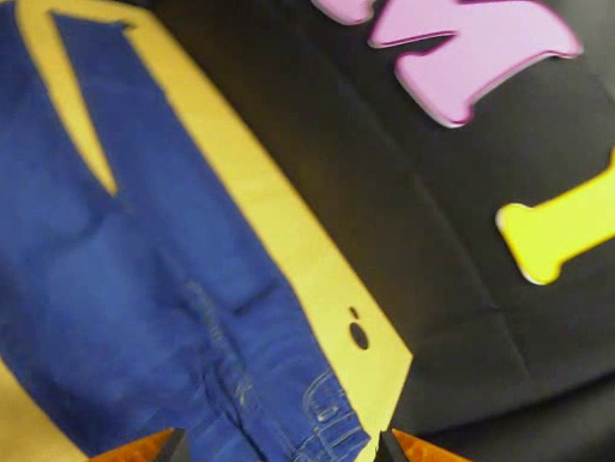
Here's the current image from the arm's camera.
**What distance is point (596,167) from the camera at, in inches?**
It's 14.7 inches away.

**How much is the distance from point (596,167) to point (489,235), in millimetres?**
About 186 millimetres.

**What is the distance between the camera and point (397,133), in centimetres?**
That's 49.5 centimetres.

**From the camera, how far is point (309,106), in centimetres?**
Estimated at 53.5 centimetres.

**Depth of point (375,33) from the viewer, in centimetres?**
44.2 centimetres from the camera.

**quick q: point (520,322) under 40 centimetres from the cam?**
Nope.

